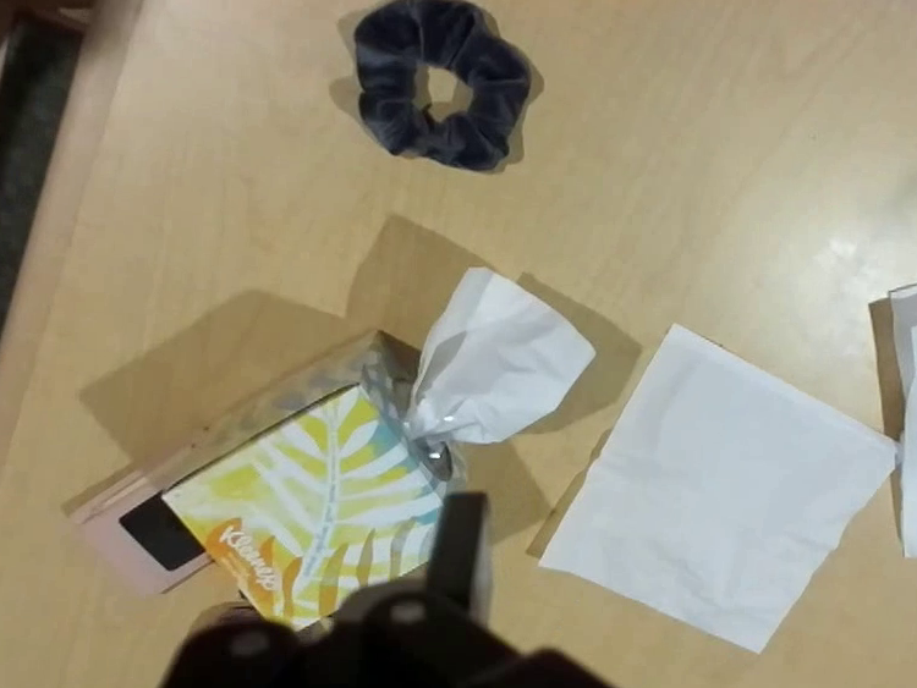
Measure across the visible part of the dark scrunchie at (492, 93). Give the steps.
True size ≈ 10.4 cm
Edges: (354, 62), (532, 99)
Apparent size = √((532 − 354)² + (99 − 62)²) = 182 px
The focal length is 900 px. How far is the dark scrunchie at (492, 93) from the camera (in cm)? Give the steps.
Depth = focal length × true size ÷ apparent size = 900 × 10.4 ÷ 182 = 51.4 cm
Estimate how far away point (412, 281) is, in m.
0.576
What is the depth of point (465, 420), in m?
0.529
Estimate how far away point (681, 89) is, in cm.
54.9
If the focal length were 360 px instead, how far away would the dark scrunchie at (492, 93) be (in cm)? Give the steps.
Depth = focal length × true size ÷ apparent size = 360 × 10.4 ÷ 182 = 20.6 cm
